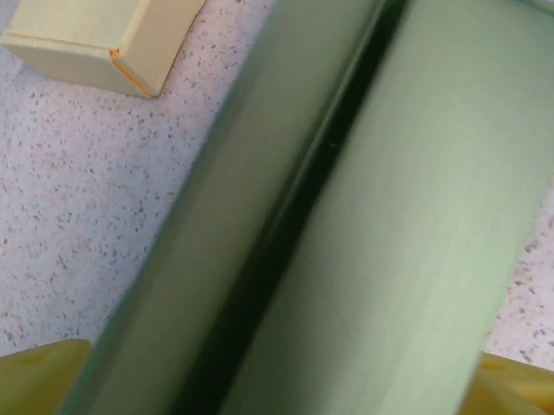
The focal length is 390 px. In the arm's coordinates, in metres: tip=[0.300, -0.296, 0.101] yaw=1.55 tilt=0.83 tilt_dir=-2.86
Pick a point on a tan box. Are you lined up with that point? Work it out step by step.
Tan box: pixel (106, 36)
Where the gripper would land if lowered straight down: (318, 353)
Offset right in the picture ≈ -0.101 m
Offset up in the picture ≈ 0.163 m
Picture right, in the arm's axes = (cos(yaw), sin(yaw)) = (cos(1.55), sin(1.55)) = (0.021, 1.000)
Picture up, in the arm's axes = (-sin(yaw), cos(yaw)) = (-1.000, 0.021)
Move = offset right * picture right + offset up * picture up = -0.101 * (0.021, 1.000) + 0.163 * (-1.000, 0.021) = (-0.165, -0.098) m
Target = tip + move = (0.300, -0.296) + (-0.165, -0.098) = (0.135, -0.394) m
Distance to move = sqrt((-0.165)^2 + (-0.098)^2) = 0.192 m
Lined up (within 0.02 m)? 0.192 >= 0.02, so no
